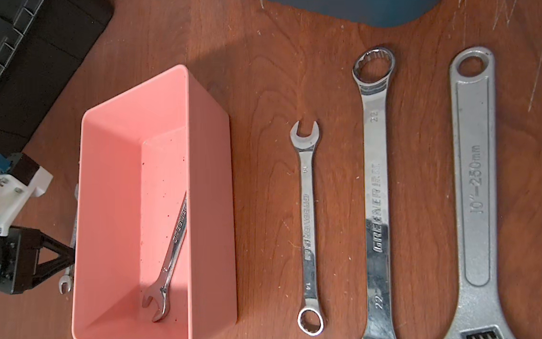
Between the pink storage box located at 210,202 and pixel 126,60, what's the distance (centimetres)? That's roughly 30.3 centimetres.
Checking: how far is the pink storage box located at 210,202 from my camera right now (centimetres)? Close to 28.3 centimetres.
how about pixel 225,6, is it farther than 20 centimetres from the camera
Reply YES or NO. YES
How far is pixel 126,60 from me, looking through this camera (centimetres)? It's roughly 47.0 centimetres from the lens.
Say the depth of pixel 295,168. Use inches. Its depth is about 12.3 inches.
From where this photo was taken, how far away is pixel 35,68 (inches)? About 19.0 inches.
